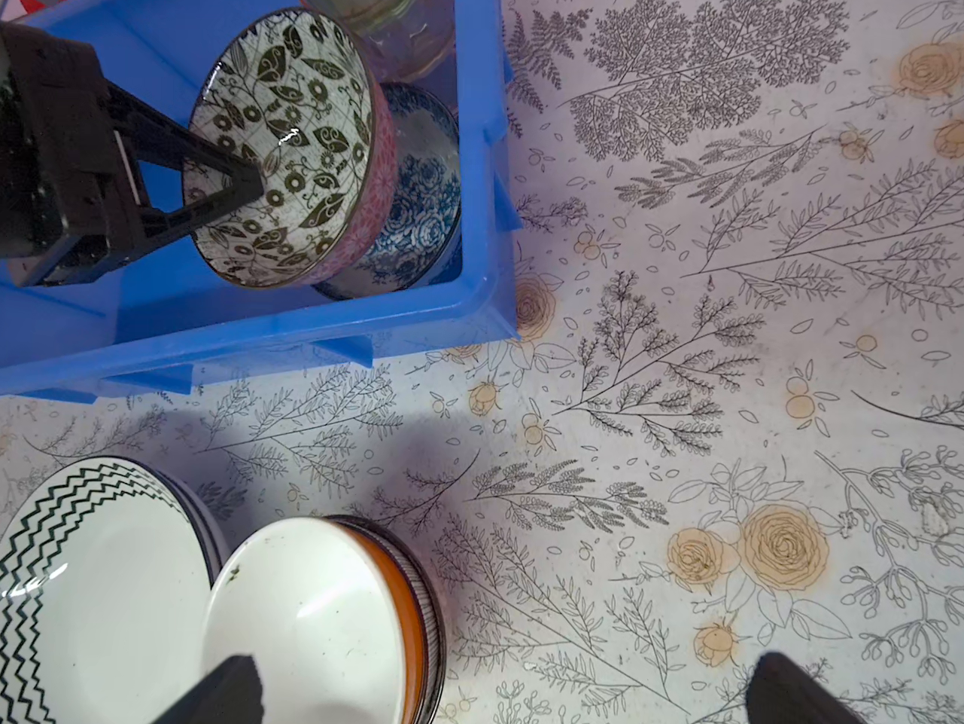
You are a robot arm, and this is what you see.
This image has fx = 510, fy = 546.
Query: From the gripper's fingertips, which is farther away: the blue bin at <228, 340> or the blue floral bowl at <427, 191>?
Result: the blue floral bowl
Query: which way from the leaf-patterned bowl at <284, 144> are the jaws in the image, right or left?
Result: right
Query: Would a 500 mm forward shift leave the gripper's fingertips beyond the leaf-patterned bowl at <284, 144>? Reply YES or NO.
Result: YES
